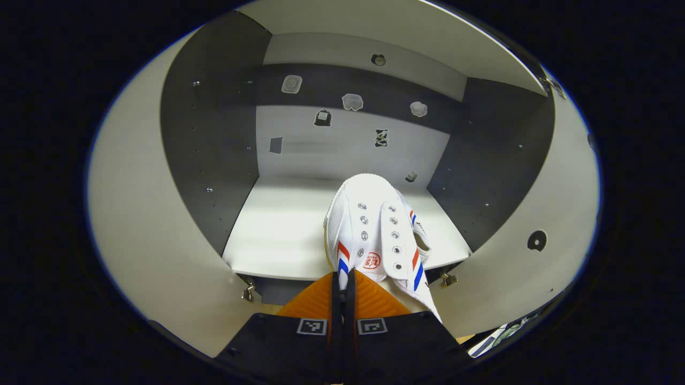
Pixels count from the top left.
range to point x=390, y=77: 0.27 m
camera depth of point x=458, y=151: 0.38 m
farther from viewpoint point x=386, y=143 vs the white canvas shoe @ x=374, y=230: Point x=386, y=143
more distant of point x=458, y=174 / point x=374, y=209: Point x=458, y=174
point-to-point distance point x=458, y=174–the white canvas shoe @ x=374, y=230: 0.37 m
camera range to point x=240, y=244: 0.25 m
